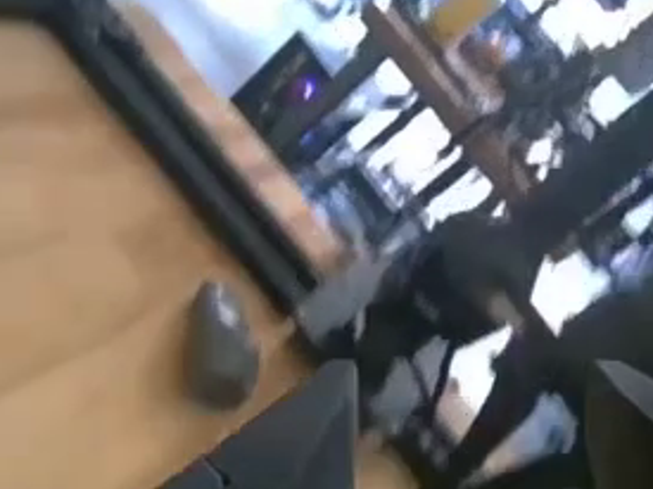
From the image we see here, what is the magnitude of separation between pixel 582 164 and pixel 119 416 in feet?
1.13

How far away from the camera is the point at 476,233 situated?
0.55m

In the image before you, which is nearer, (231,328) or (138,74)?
(231,328)

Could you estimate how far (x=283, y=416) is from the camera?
8.5 cm

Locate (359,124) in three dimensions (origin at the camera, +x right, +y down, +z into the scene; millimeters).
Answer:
(140, -466, 3019)

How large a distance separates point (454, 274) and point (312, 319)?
12.2 centimetres

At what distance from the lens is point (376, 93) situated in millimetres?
2872

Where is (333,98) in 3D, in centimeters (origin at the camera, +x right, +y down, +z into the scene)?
(2.5, -35.9, 191.5)

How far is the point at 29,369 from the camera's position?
409 millimetres

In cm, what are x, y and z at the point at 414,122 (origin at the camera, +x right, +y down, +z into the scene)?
(36.4, -49.3, 310.2)

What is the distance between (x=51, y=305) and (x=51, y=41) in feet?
0.89

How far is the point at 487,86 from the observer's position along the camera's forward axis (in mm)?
1926

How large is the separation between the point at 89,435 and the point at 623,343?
278mm

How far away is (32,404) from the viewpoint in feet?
1.30

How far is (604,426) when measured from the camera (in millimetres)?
94

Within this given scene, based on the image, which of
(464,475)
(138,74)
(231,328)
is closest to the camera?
(464,475)

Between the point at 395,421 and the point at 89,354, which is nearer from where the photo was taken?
the point at 89,354

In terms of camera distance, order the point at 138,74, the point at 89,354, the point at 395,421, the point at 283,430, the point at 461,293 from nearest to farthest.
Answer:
the point at 283,430 → the point at 89,354 → the point at 461,293 → the point at 395,421 → the point at 138,74

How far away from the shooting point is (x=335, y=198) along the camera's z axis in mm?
2806

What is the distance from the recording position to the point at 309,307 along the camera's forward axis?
2.010ft

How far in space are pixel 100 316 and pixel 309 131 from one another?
1529 millimetres

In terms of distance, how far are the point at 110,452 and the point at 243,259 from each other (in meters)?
0.24

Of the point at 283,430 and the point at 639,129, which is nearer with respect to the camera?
the point at 283,430
